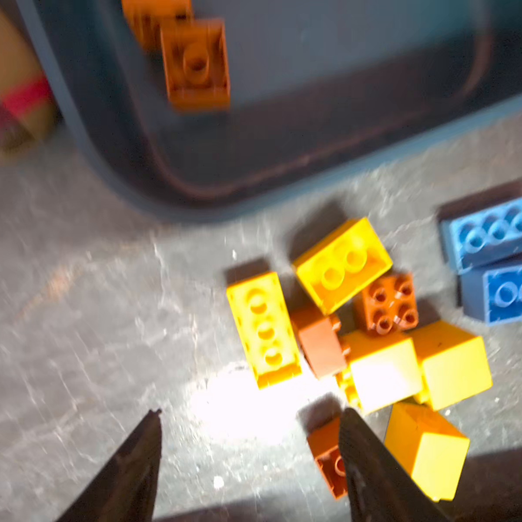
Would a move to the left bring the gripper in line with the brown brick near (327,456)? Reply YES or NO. NO
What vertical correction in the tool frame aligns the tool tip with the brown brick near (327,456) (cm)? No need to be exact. down: 10
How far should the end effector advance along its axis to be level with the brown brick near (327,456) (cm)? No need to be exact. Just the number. 5
